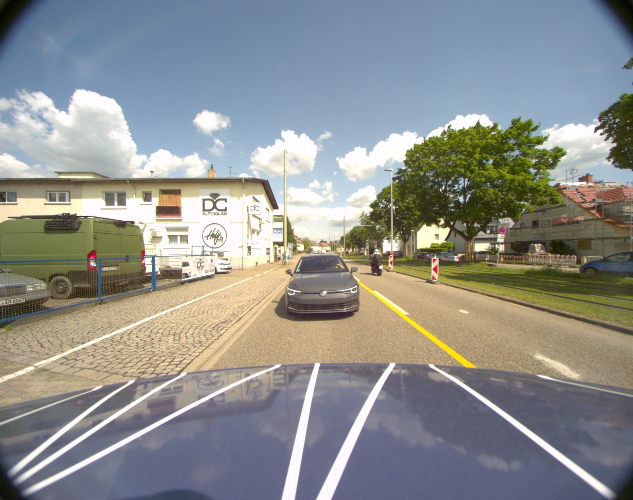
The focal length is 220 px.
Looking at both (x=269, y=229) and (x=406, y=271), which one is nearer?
(x=406, y=271)

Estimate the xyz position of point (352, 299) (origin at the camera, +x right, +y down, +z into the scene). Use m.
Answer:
(0.79, 1.07, 5.06)

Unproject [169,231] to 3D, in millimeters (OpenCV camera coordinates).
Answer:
(-12061, -1717, 18115)

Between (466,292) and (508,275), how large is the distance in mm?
8803

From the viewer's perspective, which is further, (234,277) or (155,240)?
(155,240)

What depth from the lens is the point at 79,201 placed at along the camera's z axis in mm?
17931

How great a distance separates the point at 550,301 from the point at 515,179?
1448 centimetres

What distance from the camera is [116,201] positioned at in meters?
18.0

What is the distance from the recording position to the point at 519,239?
32.3m

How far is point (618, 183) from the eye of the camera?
91.5ft

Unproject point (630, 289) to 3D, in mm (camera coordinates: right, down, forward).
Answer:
(13049, 1529, 9273)

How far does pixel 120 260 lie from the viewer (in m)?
7.62

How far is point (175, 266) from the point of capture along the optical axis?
12627mm

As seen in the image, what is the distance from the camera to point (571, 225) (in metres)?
24.8

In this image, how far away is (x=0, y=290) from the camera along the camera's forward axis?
4344 mm

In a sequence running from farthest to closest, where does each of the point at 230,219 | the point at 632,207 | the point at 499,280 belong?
the point at 632,207 → the point at 230,219 → the point at 499,280

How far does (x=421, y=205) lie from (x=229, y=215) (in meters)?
20.2

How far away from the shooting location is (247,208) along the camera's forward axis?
59.6 feet

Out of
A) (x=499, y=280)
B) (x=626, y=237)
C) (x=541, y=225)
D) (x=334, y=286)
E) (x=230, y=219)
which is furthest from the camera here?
(x=541, y=225)

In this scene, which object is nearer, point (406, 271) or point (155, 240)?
point (406, 271)

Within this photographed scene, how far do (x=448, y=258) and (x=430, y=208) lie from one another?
6.78 meters

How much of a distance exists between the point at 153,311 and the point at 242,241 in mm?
12372

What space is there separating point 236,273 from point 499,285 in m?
15.7
